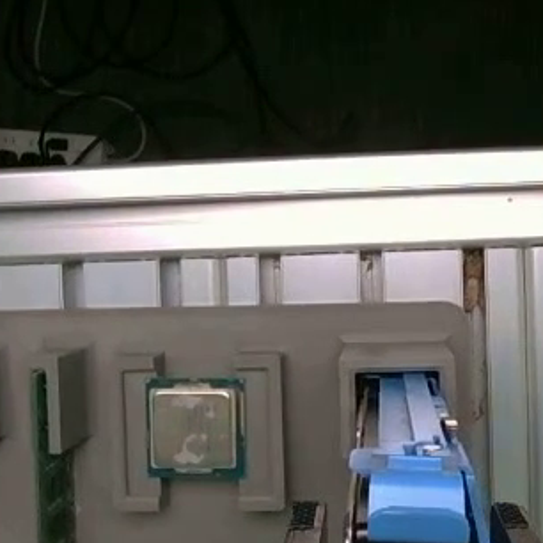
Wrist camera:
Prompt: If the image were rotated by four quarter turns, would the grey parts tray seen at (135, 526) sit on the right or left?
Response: left

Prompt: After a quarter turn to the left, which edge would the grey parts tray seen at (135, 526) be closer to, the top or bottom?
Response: bottom

